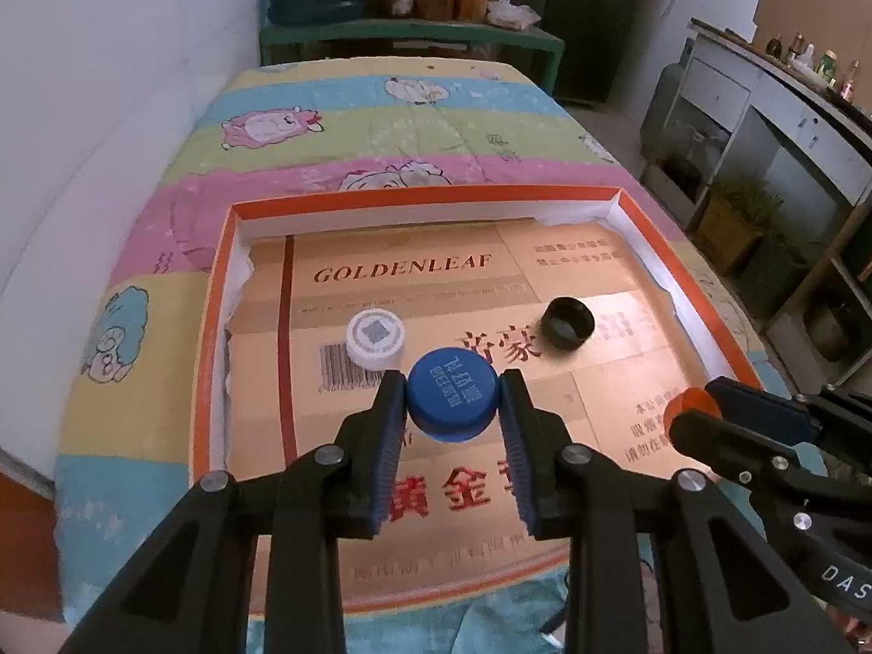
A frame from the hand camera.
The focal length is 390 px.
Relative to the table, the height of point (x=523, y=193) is 0.026 m.
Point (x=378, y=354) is 0.019 m above the table.
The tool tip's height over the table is 0.059 m.
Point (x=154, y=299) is 0.000 m above the table.
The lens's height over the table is 0.177 m.
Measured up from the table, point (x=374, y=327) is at 0.021 m.
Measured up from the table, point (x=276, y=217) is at 0.019 m.
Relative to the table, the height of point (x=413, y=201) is 0.022 m.
